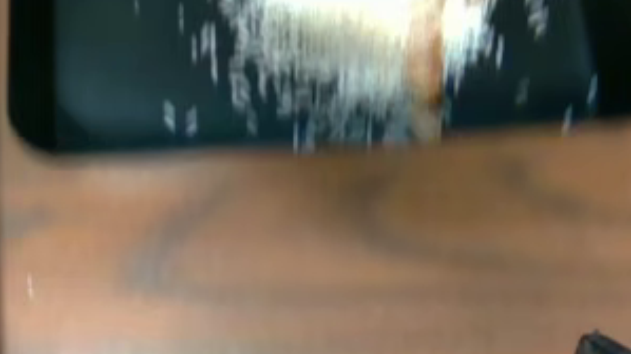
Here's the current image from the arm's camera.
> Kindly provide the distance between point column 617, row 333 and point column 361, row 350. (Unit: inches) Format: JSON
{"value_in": 4.3}
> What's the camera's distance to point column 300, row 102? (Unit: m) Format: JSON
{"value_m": 0.317}
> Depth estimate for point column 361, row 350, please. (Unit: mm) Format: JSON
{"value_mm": 305}
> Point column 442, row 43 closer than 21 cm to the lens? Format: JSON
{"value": false}
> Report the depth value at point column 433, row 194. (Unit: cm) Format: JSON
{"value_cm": 31.9}
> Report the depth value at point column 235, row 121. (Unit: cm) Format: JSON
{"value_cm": 31.3}
